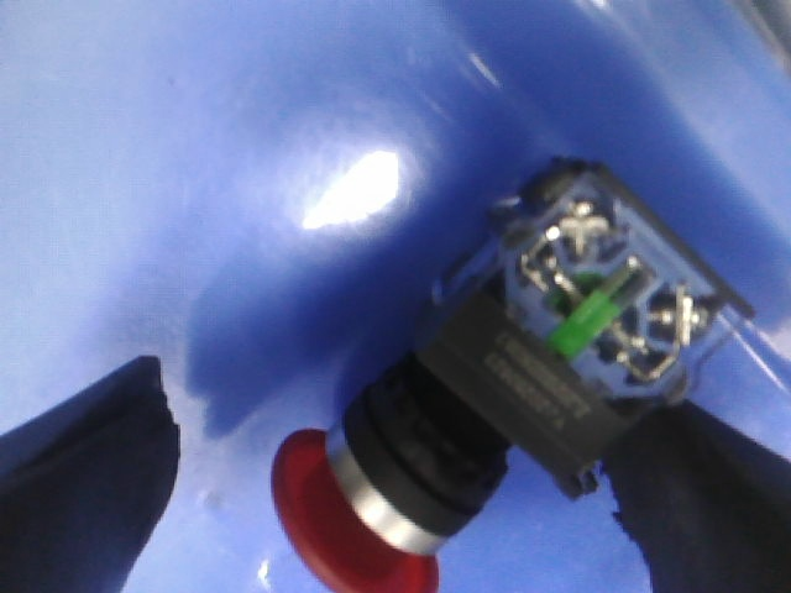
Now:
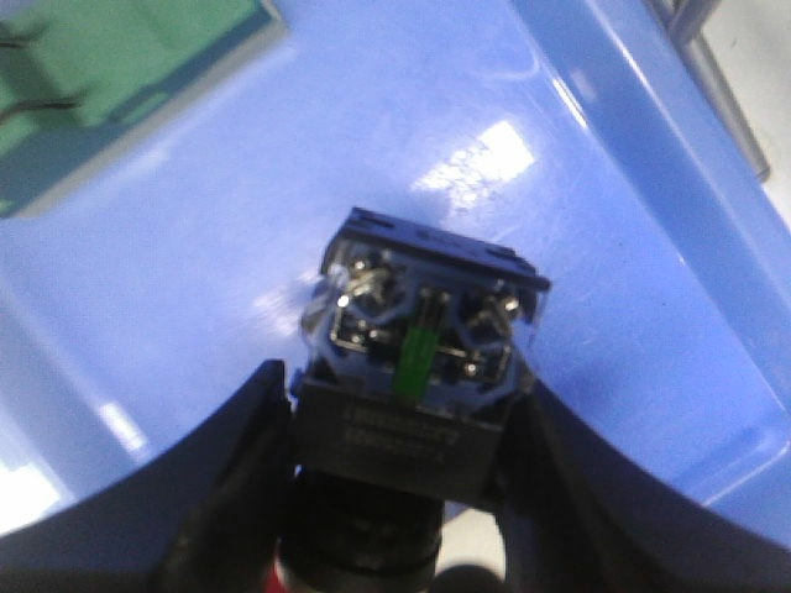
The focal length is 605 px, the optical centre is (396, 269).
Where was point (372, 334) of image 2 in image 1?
moved
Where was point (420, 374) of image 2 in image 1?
moved
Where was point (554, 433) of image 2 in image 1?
on the gripper
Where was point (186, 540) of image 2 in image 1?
on the gripper
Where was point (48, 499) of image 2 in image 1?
out of view
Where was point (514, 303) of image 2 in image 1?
moved
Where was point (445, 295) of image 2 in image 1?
moved
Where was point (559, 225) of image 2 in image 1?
hidden
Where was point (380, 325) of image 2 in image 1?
moved
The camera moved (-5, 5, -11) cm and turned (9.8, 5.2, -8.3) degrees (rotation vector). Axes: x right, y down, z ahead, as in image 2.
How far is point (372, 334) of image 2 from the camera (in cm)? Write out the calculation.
In image 1: it moved, so can't triangulate
Estimated depth ≈ 10.5 cm
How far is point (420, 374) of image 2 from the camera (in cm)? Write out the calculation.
In image 1: it moved, so can't triangulate
Estimated depth ≈ 10.4 cm
